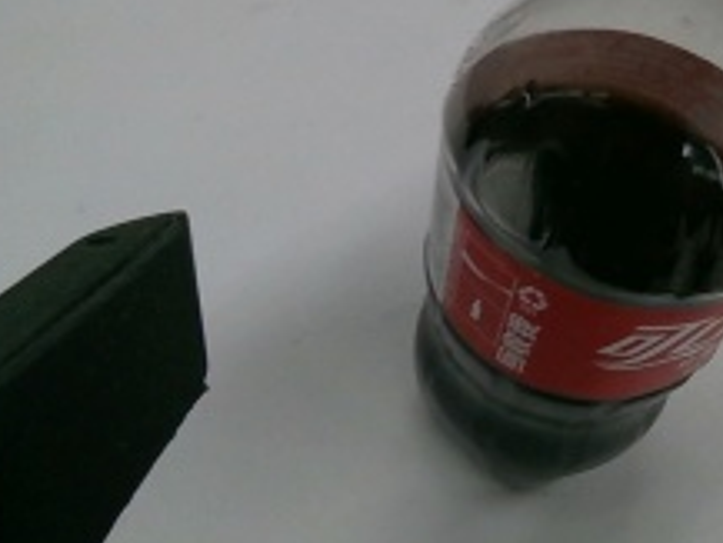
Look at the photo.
Who's closer to the camera, point (x=484, y=284) or point (x=4, y=1)?
Answer:
Looks like point (x=484, y=284).
Estimate the distance between the camera and point (x=694, y=188). (Unit: meters)
Answer:
Approximately 0.106 m.
Along the camera's depth axis, how much farther is point (x=244, y=178) than point (x=204, y=458) (meters)?
Answer:
by 0.047 m
What's the range from the camera to point (x=68, y=4) (meters)?
Answer:
Estimated at 0.281 m.
Distance from point (x=484, y=284) to point (x=244, y=178) (meters)?
Answer:
They're about 0.131 m apart.
If I'm looking through this camera, how far away is point (x=584, y=211) (meters)?
Answer:
Roughly 0.109 m from the viewpoint.
Quick check: how far is point (x=204, y=458) from point (x=694, y=188) (meters)?
Answer:
I'd say 0.137 m.
